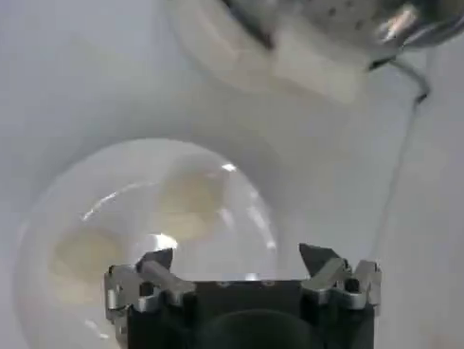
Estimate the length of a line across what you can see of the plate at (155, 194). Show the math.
Real size ≈ 29.2 cm
Opposite edges: (13, 291), (252, 185)
Apparent size = √((252 − 13)² + (291 − 185)²) = 261 px
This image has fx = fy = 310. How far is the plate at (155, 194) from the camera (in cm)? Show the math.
Depth = focal length × real size / apparent size = 310 × 29.2 / 261 = 34.7 cm
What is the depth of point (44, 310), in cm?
34.0
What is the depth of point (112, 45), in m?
0.367
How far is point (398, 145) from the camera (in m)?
0.514
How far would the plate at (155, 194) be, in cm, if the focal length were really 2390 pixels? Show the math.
Depth = focal length × real size / apparent size = 2390 × 29.2 / 261 = 267.4 cm
